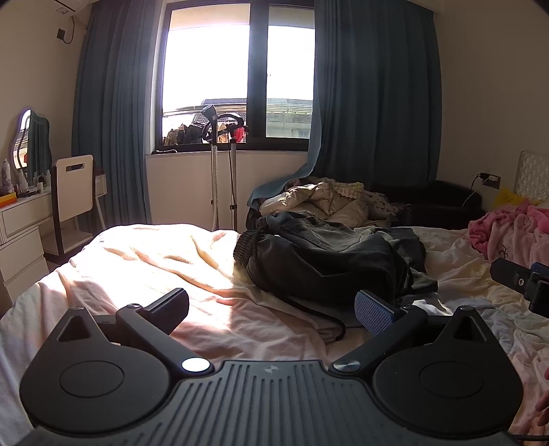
The depth of point (419, 172) is 1.88 m.
The depth of point (124, 65) is 1.43 m.
The depth of point (90, 199) is 1.27 m.
The depth of point (301, 52) is 1.70 m.
